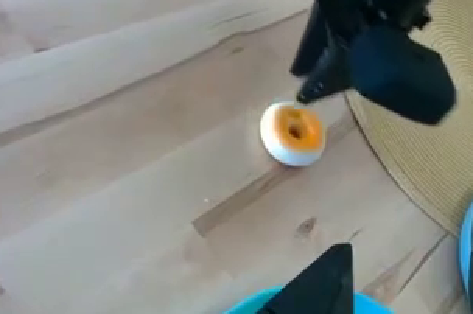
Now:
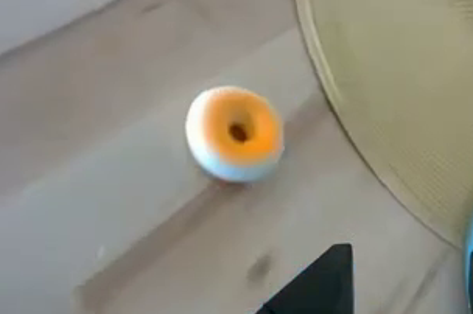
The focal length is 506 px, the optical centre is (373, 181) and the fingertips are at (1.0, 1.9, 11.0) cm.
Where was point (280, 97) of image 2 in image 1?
[323, 112]
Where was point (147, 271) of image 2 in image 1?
[234, 216]
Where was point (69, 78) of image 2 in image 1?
[186, 92]
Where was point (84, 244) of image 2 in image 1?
[194, 195]
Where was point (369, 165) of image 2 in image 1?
[384, 166]
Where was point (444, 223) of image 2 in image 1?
[441, 213]
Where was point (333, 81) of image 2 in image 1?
[359, 106]
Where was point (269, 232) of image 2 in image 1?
[313, 204]
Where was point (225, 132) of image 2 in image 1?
[286, 131]
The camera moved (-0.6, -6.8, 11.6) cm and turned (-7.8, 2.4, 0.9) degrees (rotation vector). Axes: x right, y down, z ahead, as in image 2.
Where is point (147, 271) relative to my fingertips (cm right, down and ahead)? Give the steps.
In image 1: (234, 216)
Lens distortion: small
Without the rotation = (234, 216) rotated by (7.8, -2.4, -0.9) degrees = (211, 149)
Shift in y = 149 - 271 = -122 px
Pixels from centre = 149 - 181 = -32 px
Depth = (focal length * move down - pixels from centre * move ahead) / shift = (506 * (-6.8) - (-32) * 11.6) / (-122) = (-3440.8 - (-371.2)) / (-122) = -3069.6 / (-122) = 25.2 cm
Right of the camera = (x - centre x) * depth / focal length = (147 - 373) * 25.2 / 506 = -11.3 cm
Down from the camera = (y - centre y) * depth / focal length = (271 - 181) * 25.2 / 506 = 4.5 cm
From the fingertips = (right, down, depth) - fingertips = (-11.3, 4.5, 25.2) - (1.0, 1.9, 11.0) = (-12.3, 2.6, 14.2) cm
Would the fingertips close on that exact spot? no
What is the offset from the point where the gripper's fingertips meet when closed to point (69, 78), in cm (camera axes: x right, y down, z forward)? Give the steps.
In image 1: (186, 92)
Lens distortion: small
Without the rotation = (186, 92) rotated by (7.8, -2.4, -0.9) degrees = (153, 20)
Shift in x = 153 - 69 = 84 px
Pixels from centre = 153 - 373 = -220 px
Depth = (focal length * move right - pixels from centre * move ahead) / shift = (506 * (-0.6) - (-220) * 11.6) / 84 = (-303.6 - (-2552)) / 84 = 2248.4 / 84 = 26.8 cm
Right of the camera ≈ -16.3 cm
Down from the camera ≈ -5.5 cm
From the fingertips = (right, down, depth) - fingertips = (-16.3, -5.5, 26.8) - (1.0, 1.9, 11.0) = (-17.3, -7.4, 15.8) cm
Would the fingertips close on that exact spot? no
